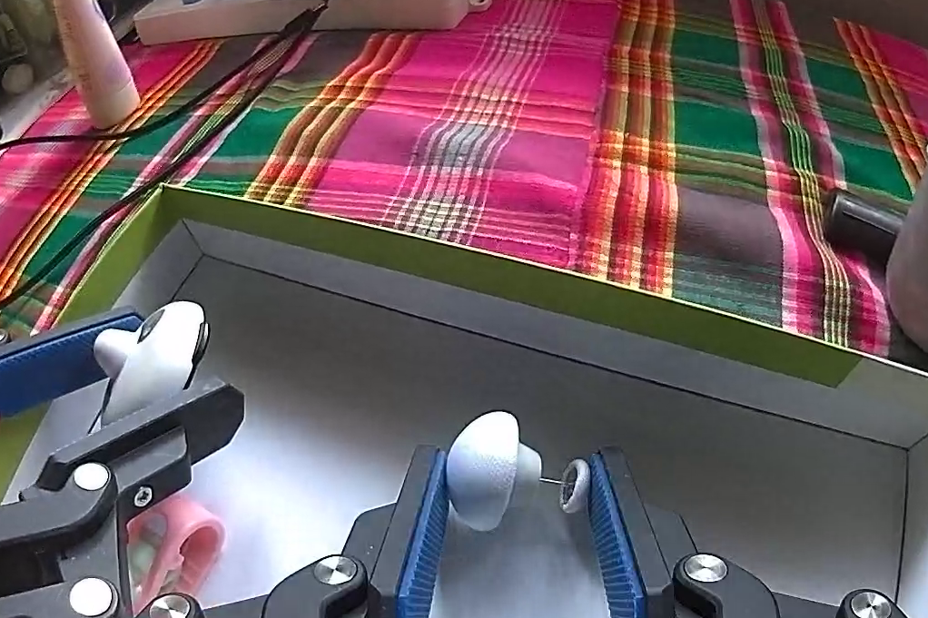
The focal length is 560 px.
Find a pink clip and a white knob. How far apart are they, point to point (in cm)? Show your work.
Pink clip: pixel (181, 531), depth ≈ 10.4 cm
White knob: pixel (494, 469), depth ≈ 10.8 cm
Gap across the image ≈ 7.4 cm
Depth gap = 10.8 − 10.4 = 0.4 cm
Total distance = √(gap across the image² + depth gap²) = √(7.4² + 0.4²) = 7.4 cm
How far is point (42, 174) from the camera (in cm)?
22.4
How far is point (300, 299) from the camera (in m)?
0.16
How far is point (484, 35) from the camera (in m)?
0.26
